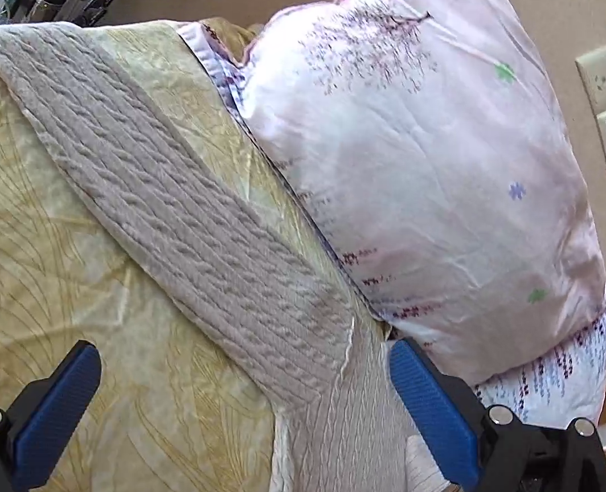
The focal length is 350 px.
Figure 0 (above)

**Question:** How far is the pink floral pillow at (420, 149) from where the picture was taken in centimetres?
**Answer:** approx. 30.6 cm

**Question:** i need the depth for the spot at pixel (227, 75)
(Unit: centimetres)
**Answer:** approx. 32.5 cm

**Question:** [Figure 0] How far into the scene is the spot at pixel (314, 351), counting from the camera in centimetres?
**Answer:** approx. 27.7 cm

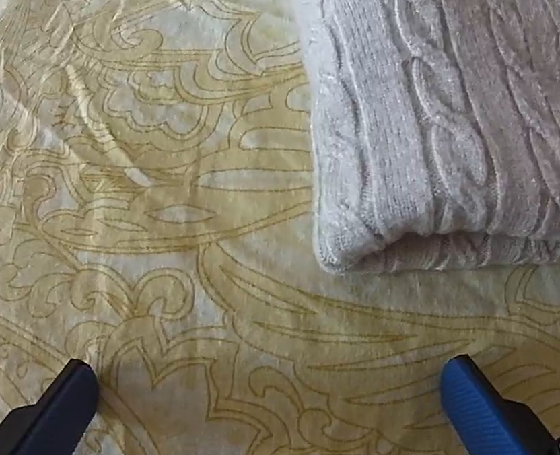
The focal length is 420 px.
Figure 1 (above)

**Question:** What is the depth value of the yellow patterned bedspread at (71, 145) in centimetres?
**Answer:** approx. 12.4 cm

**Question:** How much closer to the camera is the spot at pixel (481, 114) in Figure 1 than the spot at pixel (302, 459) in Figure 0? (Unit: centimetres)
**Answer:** 12.1 cm

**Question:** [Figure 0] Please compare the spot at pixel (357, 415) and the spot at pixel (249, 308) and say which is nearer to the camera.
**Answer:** the spot at pixel (249, 308)

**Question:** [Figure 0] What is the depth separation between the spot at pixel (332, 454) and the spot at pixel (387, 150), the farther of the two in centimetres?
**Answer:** approx. 6.2 cm

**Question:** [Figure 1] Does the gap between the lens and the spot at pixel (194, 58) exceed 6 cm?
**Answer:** yes

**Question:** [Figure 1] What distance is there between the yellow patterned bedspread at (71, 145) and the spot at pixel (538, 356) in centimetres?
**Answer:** approx. 16.7 cm

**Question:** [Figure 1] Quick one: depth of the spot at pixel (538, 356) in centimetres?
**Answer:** approx. 10.7 cm

